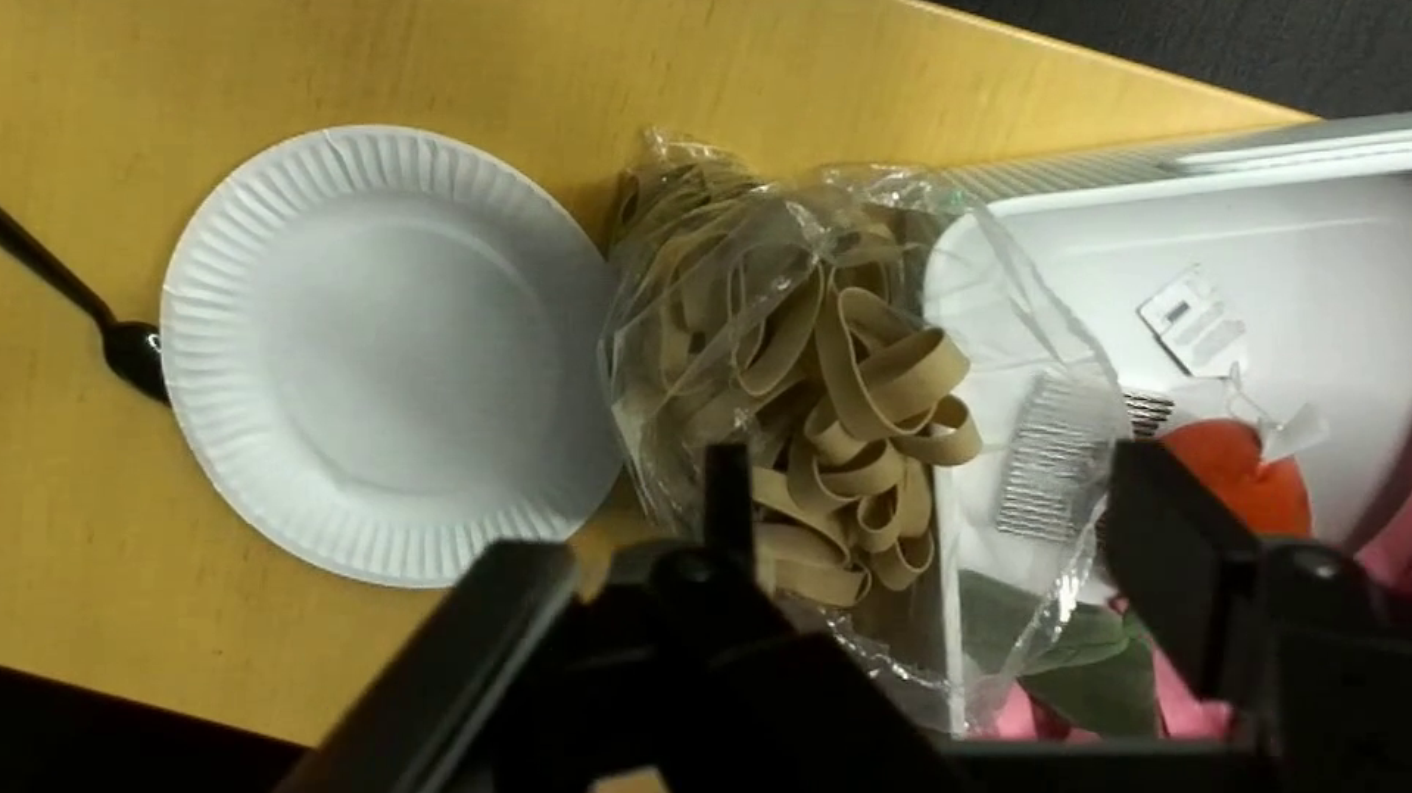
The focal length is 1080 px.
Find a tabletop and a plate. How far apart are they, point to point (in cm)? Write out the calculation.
Tabletop: at (33, 55), depth ~ 48.4 cm
Plate: at (399, 347), depth ~ 51.9 cm
Offset across the image ~ 20.1 cm
Depth offset = 51.9 - 48.4 = 3.5 cm
Straight-line distance = sqrt(offset across the image**2 + depth offset**2) = sqrt(20.1**2 + 3.5**2) = 20.4 cm
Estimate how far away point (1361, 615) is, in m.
0.116
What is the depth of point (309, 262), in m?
0.508
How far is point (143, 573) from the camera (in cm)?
56.5
